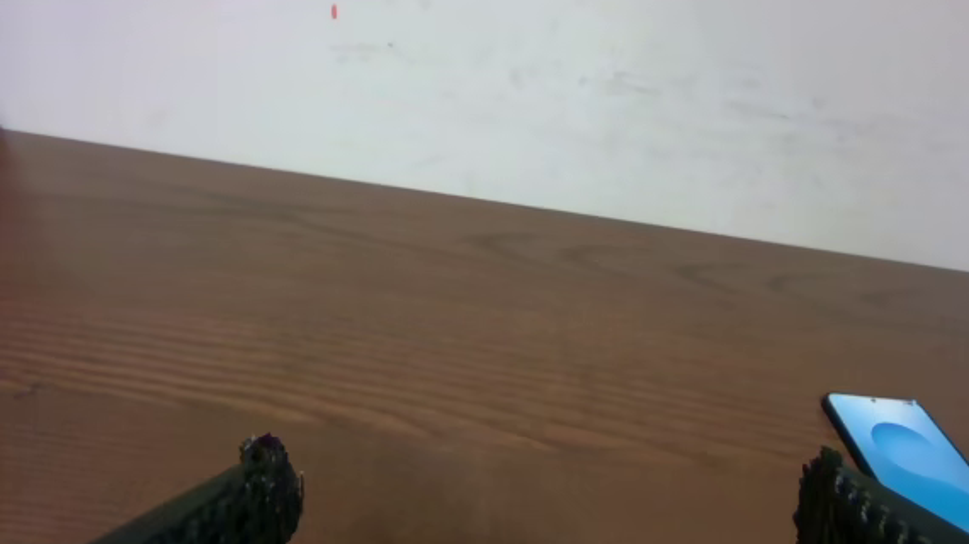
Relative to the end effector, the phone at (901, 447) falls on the right.
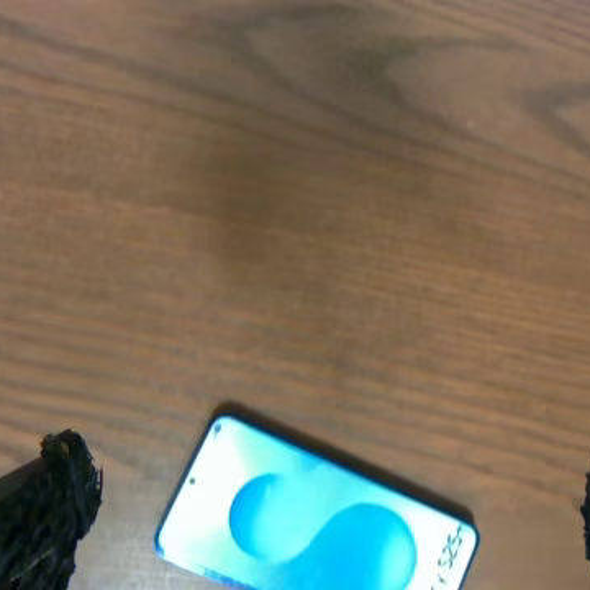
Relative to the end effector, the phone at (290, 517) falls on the left.
